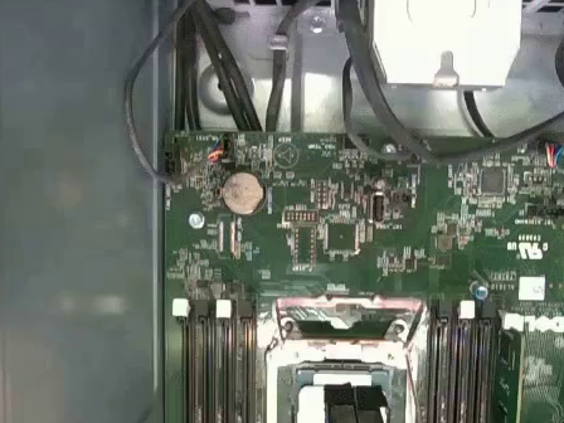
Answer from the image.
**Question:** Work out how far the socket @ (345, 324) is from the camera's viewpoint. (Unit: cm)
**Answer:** 25.0 cm

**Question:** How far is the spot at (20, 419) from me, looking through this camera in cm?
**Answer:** 14.1 cm

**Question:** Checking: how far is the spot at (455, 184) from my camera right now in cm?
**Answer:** 24.5 cm

